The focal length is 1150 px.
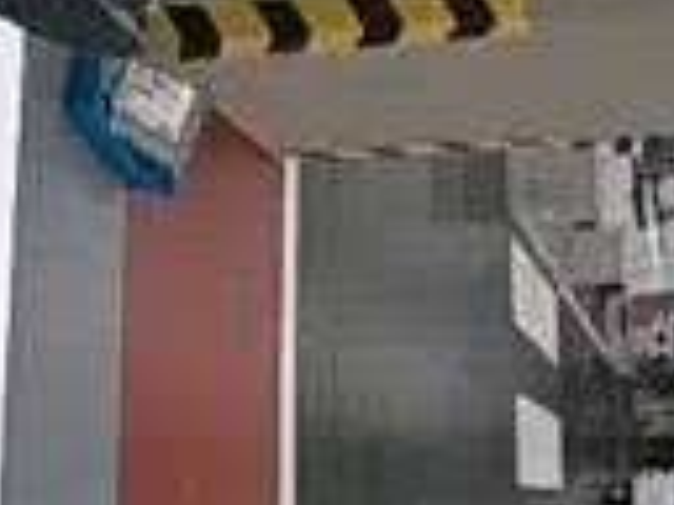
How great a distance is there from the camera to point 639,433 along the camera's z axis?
41.015ft

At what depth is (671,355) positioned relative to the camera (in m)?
12.49

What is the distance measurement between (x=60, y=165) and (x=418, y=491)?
8.755 ft

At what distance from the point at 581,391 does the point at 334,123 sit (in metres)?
7.10

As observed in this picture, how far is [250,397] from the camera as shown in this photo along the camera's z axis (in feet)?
10.06

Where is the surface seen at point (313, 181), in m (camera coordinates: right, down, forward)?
(-0.057, -0.217, 3.644)

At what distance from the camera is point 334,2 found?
2342 mm

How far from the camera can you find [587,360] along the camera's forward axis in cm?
999.0

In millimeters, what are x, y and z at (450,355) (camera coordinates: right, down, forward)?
(521, 468, 5209)

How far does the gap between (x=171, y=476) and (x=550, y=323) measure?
230.45 inches

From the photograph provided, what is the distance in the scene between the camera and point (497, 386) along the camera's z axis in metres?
6.14

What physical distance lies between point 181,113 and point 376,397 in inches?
79.02

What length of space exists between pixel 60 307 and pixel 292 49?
0.70 m

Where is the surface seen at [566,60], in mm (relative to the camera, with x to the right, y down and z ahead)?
(497, -418, 2460)

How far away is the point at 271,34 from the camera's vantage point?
2.43 m

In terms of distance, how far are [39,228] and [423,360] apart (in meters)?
2.75

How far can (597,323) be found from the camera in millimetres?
10782

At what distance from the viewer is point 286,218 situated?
3398 millimetres
